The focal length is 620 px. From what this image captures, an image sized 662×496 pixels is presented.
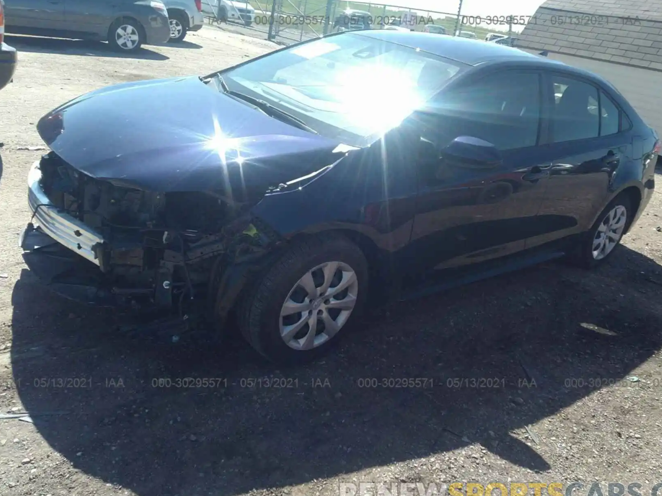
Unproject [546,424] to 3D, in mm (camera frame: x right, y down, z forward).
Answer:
(1186, 968, 3382)

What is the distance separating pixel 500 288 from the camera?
485 cm

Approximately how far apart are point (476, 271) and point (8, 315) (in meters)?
2.87

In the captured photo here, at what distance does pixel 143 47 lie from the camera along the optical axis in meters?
13.9

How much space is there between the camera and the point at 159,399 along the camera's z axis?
10.1 feet

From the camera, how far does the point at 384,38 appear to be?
450 cm

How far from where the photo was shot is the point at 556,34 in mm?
12346

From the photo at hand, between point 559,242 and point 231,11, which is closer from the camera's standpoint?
point 559,242

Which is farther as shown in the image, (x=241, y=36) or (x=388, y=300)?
(x=241, y=36)

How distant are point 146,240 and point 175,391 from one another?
2.56ft

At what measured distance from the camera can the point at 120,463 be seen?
105 inches

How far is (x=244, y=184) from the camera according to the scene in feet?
10.0

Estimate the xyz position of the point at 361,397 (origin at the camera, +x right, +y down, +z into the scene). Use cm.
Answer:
(17, 80, 333)

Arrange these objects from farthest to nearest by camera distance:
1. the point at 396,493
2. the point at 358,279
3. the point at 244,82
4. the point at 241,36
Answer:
the point at 241,36
the point at 244,82
the point at 358,279
the point at 396,493

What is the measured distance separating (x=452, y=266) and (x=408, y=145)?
910mm

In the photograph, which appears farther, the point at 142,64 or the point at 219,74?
the point at 142,64

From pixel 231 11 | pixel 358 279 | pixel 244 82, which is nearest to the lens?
pixel 358 279

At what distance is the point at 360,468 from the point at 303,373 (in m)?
0.72

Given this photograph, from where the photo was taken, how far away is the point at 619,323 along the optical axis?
464 centimetres

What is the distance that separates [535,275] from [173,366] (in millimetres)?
3191

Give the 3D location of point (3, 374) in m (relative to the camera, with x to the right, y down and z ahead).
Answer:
(-1.59, 0.61, 3.07)

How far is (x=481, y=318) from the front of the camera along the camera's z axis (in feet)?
14.3

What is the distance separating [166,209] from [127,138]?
492 mm
